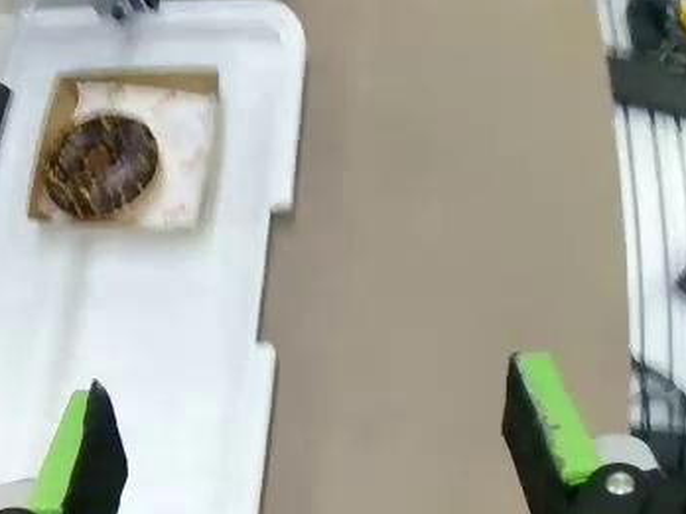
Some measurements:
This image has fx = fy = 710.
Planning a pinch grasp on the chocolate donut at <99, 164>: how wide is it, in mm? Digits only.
93

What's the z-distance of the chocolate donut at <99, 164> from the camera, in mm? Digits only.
539

